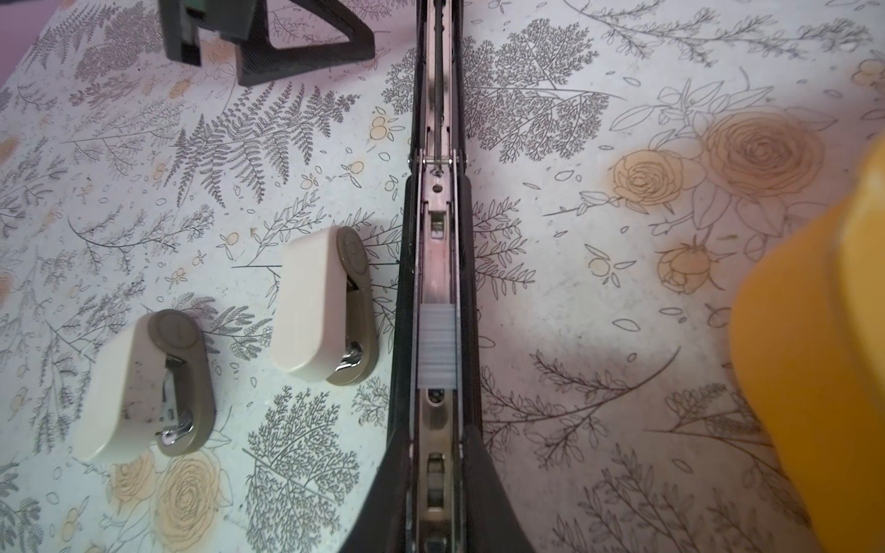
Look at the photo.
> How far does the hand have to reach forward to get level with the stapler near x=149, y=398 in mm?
about 36 mm
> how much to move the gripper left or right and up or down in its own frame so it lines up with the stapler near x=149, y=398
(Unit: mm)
124 mm to the left and 20 mm down
